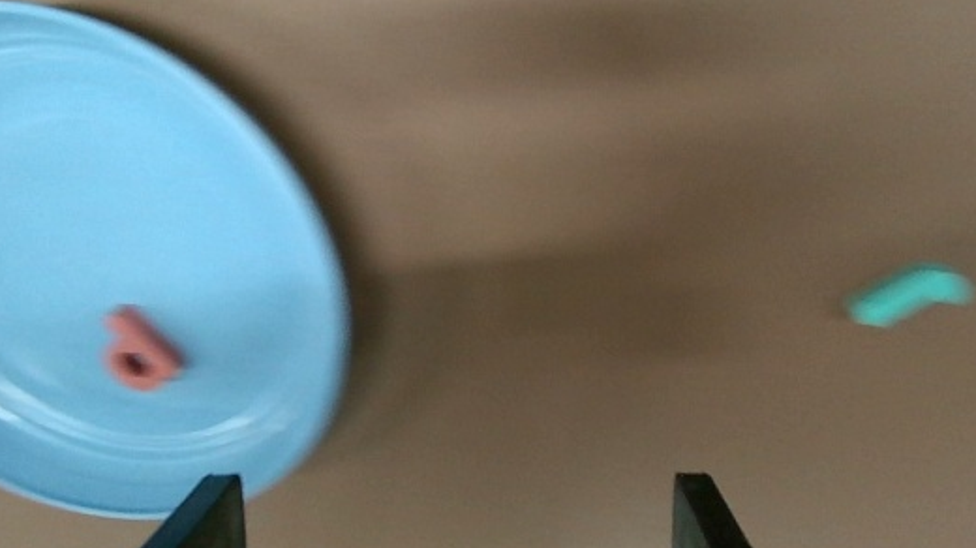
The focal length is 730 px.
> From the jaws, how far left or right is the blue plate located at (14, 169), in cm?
left by 16.4
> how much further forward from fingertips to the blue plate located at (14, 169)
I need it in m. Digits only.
0.097
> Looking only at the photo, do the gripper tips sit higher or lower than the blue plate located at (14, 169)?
lower
